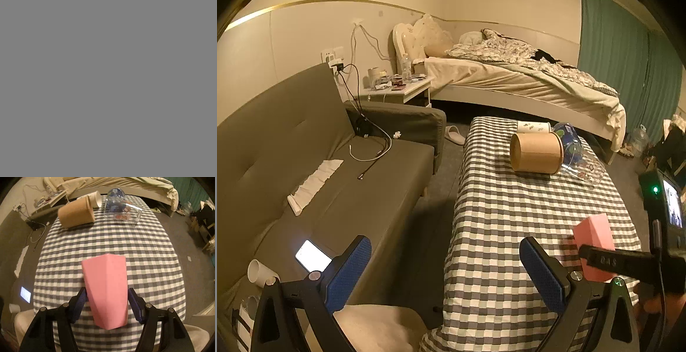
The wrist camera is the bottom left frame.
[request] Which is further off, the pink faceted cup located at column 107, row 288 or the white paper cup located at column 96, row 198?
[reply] The white paper cup is the more distant one.
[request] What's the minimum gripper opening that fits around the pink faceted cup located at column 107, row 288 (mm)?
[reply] Approximately 52 millimeters.
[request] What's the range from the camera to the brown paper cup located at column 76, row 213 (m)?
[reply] I'd say 0.160 meters.
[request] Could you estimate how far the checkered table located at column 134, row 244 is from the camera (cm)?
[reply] About 18.3 centimeters.
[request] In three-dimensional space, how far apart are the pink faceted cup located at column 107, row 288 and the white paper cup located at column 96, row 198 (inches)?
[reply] Close to 11.0 inches.
